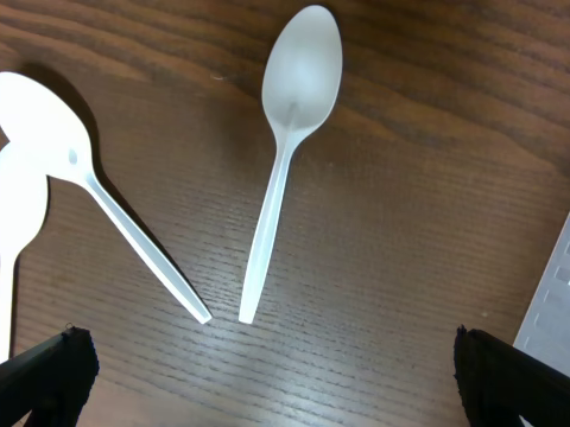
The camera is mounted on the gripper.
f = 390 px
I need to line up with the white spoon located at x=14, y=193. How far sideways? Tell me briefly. Maybe 14.3 cm to the left.
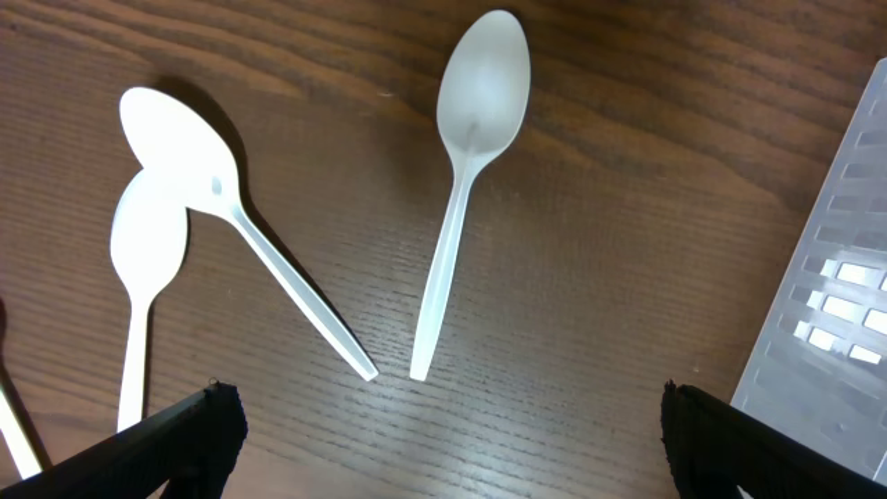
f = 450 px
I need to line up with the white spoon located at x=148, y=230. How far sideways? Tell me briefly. Maybe 14.4 cm to the left.
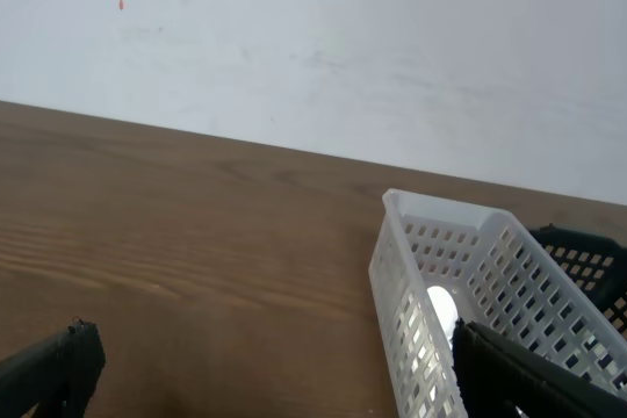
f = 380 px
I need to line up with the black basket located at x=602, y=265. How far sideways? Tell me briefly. Maybe 31.6 cm to the right.
